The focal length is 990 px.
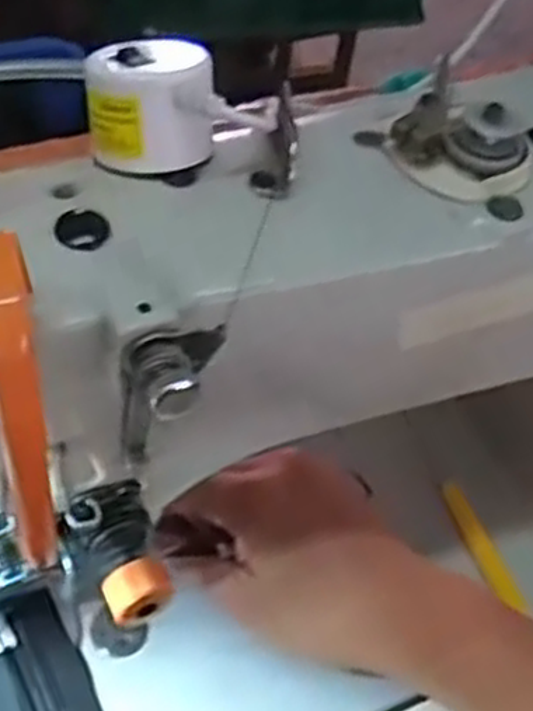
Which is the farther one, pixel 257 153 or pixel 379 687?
pixel 379 687

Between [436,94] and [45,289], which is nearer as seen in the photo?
[45,289]

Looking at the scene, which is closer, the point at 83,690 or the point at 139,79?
the point at 139,79

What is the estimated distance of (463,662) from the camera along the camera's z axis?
41.2 cm

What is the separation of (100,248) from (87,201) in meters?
0.02

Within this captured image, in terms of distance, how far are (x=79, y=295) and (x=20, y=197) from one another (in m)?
0.04

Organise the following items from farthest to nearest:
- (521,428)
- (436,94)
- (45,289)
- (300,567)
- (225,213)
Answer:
(521,428), (300,567), (436,94), (225,213), (45,289)

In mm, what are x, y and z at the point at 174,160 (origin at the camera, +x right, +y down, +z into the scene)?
(-29, -61, 302)

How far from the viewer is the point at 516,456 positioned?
516mm

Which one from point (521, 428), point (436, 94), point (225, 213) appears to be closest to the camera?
point (225, 213)

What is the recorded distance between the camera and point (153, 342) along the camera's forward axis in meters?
0.27

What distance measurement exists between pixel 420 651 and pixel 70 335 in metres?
0.22

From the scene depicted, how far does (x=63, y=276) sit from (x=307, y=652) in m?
0.21

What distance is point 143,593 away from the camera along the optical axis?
0.32 meters

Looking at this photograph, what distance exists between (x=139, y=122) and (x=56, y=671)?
244 mm

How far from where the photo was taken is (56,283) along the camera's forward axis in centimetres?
27.1

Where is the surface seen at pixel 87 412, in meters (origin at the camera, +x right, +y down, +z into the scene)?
(-0.052, 0.016, 0.288)

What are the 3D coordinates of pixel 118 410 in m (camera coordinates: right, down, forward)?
(-0.043, 0.015, 0.290)

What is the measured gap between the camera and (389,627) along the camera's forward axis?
0.41 metres

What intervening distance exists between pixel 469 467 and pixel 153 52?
1.004ft

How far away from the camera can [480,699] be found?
411 millimetres

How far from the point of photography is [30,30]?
2109 millimetres

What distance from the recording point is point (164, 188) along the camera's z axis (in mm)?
303
